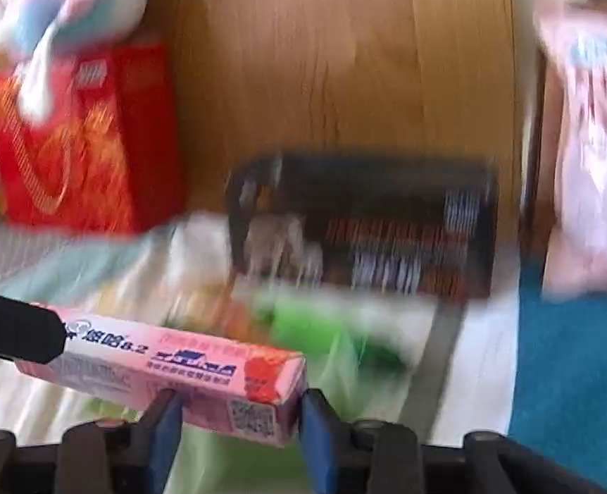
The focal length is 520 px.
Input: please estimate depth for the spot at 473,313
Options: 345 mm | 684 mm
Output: 345 mm
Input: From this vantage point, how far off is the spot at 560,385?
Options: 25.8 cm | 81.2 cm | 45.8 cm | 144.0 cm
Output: 25.8 cm
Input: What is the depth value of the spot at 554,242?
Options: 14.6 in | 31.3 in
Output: 14.6 in
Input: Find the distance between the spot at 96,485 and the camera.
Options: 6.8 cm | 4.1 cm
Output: 6.8 cm
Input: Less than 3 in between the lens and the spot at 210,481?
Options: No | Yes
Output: No
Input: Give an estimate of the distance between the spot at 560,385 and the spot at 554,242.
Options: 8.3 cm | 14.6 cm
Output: 14.6 cm
